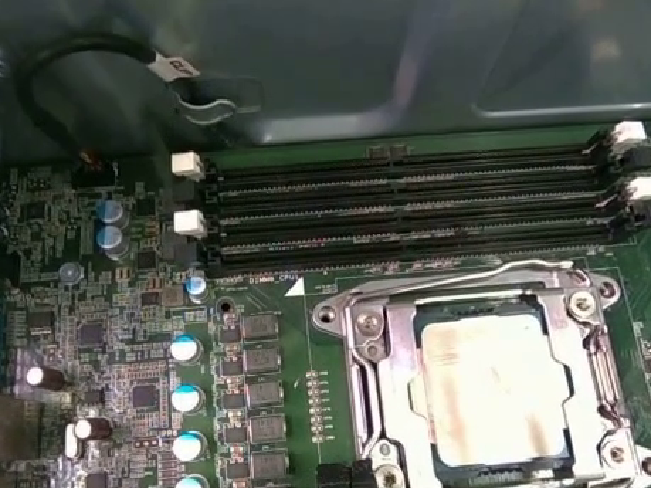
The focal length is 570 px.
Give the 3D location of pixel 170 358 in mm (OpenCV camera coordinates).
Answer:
(-48, 36, 174)

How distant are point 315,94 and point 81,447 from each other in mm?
130

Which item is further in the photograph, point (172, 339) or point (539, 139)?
point (539, 139)

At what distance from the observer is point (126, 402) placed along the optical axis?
16.9 centimetres

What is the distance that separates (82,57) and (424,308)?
0.123m

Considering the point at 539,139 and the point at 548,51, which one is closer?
the point at 548,51

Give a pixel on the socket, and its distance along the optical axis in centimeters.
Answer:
(369, 334), 17.5 centimeters

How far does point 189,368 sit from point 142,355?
1.5 centimetres

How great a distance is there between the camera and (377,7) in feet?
0.484

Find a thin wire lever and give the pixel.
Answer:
(529, 263)

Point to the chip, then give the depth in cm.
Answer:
(492,395), 16.8 cm

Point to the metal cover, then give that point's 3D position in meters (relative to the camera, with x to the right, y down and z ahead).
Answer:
[587, 389], at (0.080, 0.045, 0.171)

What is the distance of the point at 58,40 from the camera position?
139 millimetres

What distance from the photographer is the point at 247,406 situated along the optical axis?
0.167 m

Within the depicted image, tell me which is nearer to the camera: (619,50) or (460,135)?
(619,50)

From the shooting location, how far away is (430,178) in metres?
0.197

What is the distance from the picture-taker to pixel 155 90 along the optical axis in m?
0.165

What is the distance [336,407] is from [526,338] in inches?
2.47

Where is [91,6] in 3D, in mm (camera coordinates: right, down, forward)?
(-56, -57, 135)

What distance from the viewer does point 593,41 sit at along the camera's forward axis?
6.61 inches

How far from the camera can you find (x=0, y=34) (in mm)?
136
